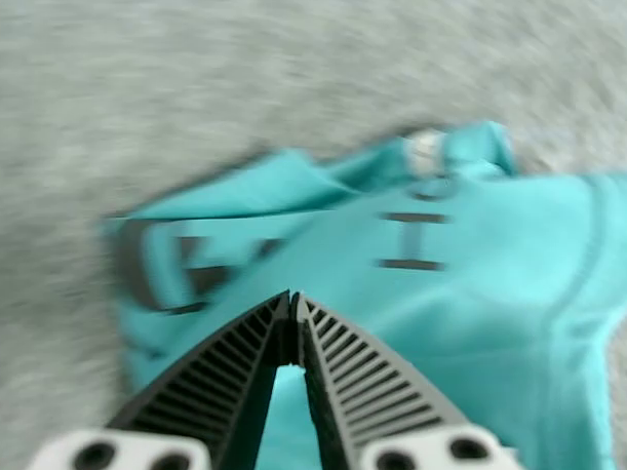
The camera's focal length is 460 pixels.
What's the camera's distance to the spot at (126, 61)? Measure in millimeters. Roughly is fine. Reply in plain English.
The distance between the camera and the spot at (126, 61) comes out to 188 mm.
Please determine how far apart the spot at (126, 61) and the spot at (263, 363) are. Measure in millimeters. Roughly is fine. Reply in plain English.
Taking depth into account, the spot at (126, 61) and the spot at (263, 363) are 146 mm apart.
what depth is the spot at (110, 441) at
Measure in millimeters. Roughly is fine. Reply in plain English.
As far as I can tell, the spot at (110, 441) is 72 mm from the camera.
Which lies at the greater depth: the spot at (104, 79) or the spot at (343, 271)? Reply in plain English.
Between the spot at (104, 79) and the spot at (343, 271), the greater distance from the camera belongs to the spot at (104, 79).
I need to know: is the spot at (263, 363) nearer the camera than the spot at (548, 62) is?
Yes.
How far off is the spot at (437, 142) from whoever took this picture? Measure in millimeters. Roughly is fine. Reply in plain English.
The spot at (437, 142) has a depth from the camera of 168 mm.
How far apart are the spot at (548, 62) and the spot at (437, 142) in real space, point to point? Measure in millimeters. Roughly is fine. Reply in plain English.
The estimated distance from the spot at (437, 142) to the spot at (548, 62) is 61 mm.
